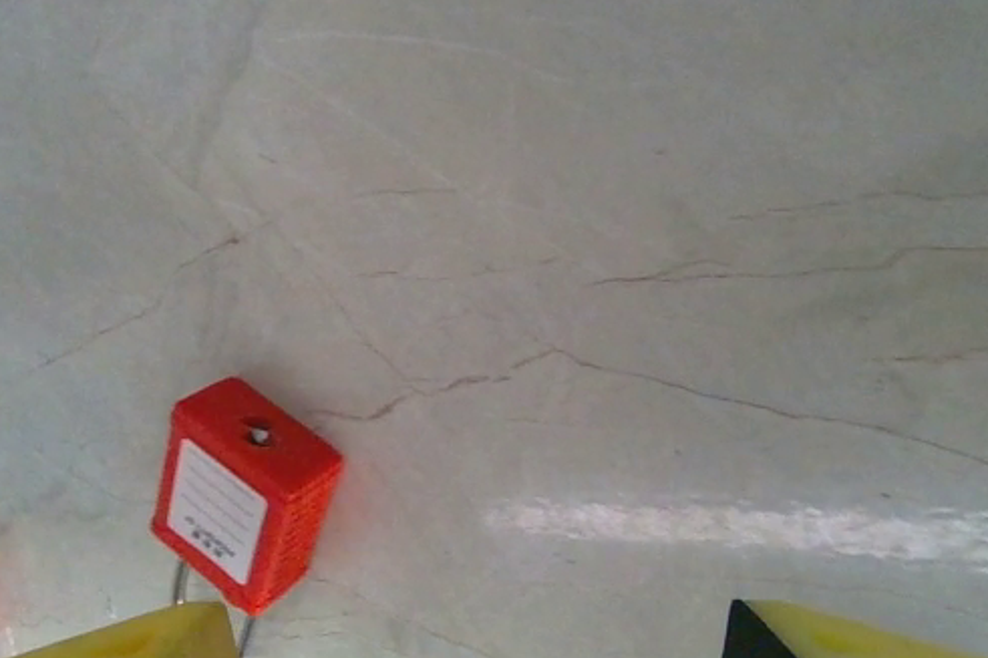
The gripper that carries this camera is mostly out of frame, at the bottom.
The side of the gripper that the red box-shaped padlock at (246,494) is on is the left.
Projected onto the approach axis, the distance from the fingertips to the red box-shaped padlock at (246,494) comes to 8 centimetres.
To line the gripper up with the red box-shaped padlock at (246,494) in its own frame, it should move 5 centimetres to the left and 4 centimetres down.
